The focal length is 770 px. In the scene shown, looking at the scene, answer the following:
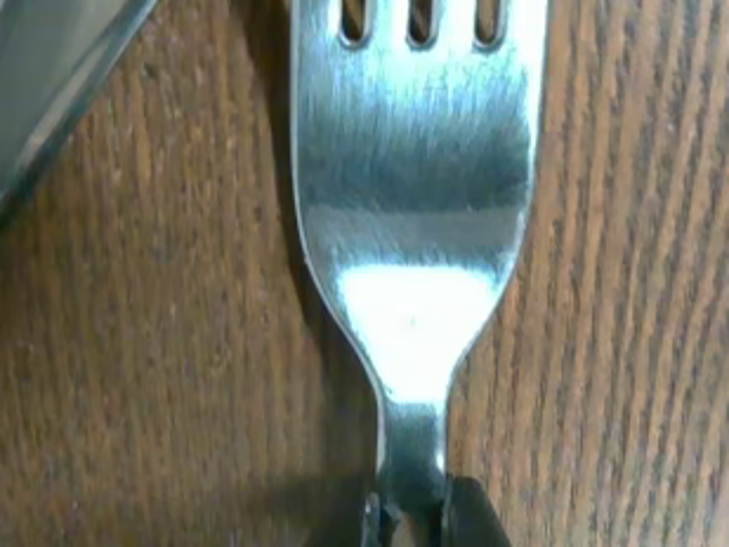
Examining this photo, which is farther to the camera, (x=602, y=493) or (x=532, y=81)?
(x=602, y=493)

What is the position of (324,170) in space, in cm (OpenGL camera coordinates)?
(-0.4, 1.1, -8.0)

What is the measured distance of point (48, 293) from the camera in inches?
3.58

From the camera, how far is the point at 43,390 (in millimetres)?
95

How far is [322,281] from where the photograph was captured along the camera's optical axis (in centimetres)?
8.2

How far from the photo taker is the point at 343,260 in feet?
0.266

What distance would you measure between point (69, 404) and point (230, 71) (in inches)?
1.78

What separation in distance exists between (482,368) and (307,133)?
36 millimetres

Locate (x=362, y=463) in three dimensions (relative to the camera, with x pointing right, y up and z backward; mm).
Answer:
(0, -24, -98)

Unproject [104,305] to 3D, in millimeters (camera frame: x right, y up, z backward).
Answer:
(-30, -4, -91)

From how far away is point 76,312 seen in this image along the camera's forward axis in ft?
0.301

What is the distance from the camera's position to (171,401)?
0.095 m

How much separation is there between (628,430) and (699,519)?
0.057 feet

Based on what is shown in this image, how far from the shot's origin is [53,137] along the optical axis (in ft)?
0.277

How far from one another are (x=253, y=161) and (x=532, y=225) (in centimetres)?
3.2

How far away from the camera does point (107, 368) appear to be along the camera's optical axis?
94 millimetres

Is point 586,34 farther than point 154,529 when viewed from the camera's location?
No

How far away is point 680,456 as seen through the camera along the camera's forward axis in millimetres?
97

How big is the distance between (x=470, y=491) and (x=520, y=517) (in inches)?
0.67

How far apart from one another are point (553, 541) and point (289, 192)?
5.7 cm
